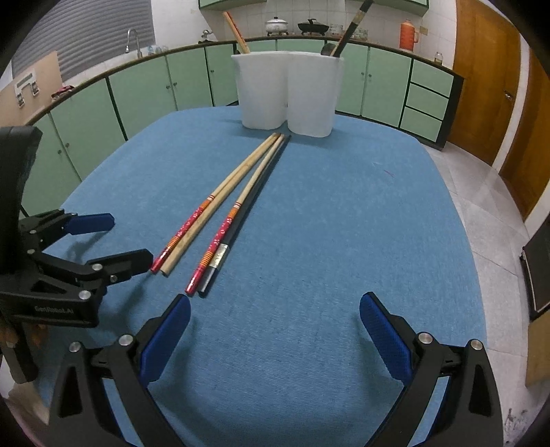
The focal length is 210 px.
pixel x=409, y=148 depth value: 27 cm
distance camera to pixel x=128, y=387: 4 cm
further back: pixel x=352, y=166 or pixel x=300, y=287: pixel x=352, y=166
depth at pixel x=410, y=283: 13 cm
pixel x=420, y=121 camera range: 131 cm
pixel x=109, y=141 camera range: 97 cm
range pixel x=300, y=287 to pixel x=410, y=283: 8 cm
